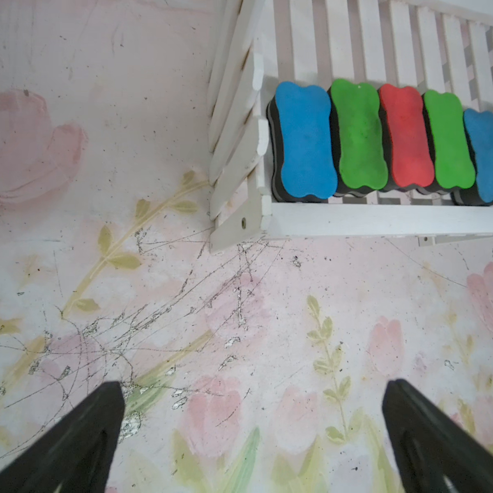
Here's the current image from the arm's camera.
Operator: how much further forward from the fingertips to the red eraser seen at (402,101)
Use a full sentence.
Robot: Along the gripper's pointing direction, the red eraser seen at (402,101) lies ahead of the fingertips by 0.156 m.
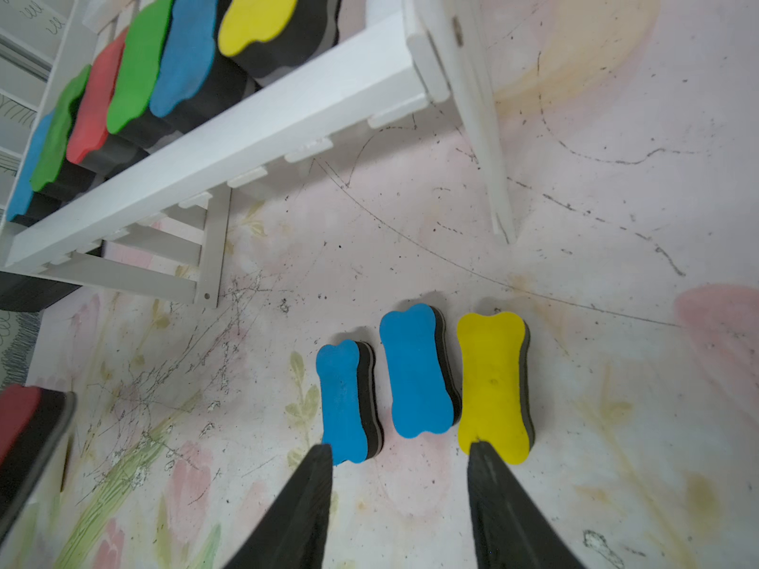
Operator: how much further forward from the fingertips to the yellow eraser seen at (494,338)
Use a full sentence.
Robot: Along the gripper's pointing direction, the yellow eraser seen at (494,338) lies ahead of the fingertips by 0.080 m.
